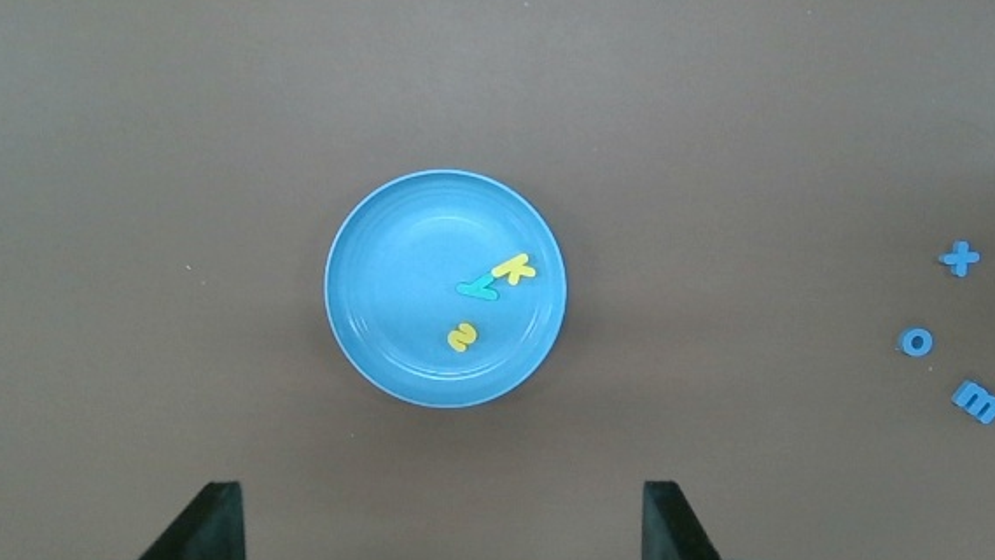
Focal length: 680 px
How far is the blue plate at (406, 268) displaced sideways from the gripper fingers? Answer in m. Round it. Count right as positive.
-0.06

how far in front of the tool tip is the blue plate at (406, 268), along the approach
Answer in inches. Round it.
16

